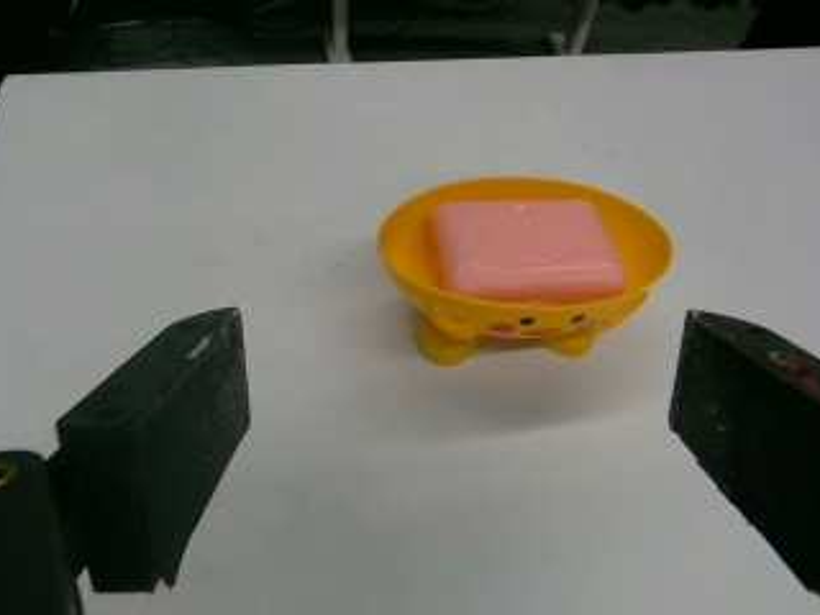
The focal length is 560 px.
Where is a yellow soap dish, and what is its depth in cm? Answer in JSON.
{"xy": [449, 313], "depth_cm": 21.7}
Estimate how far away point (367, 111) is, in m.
0.369
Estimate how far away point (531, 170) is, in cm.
35.2
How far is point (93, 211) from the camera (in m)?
0.290
